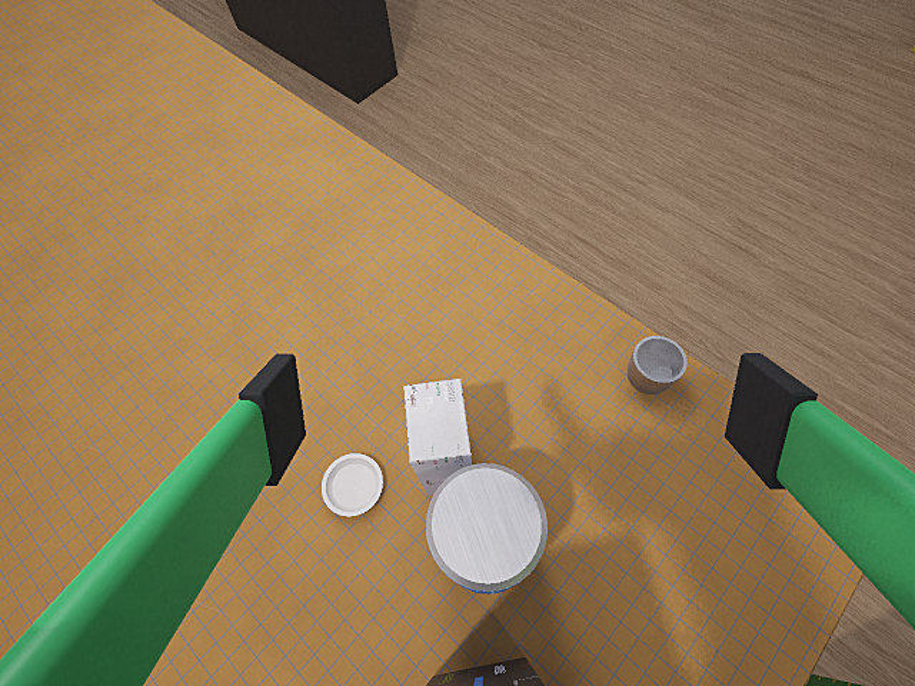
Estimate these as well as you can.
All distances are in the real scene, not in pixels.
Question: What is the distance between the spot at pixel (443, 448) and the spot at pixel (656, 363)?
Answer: 0.23 m

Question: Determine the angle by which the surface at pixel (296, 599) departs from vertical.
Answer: 90°

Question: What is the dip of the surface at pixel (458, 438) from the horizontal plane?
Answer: 0°

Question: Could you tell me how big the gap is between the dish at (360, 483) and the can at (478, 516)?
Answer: 0.06 m

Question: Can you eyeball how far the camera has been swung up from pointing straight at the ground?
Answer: 27°

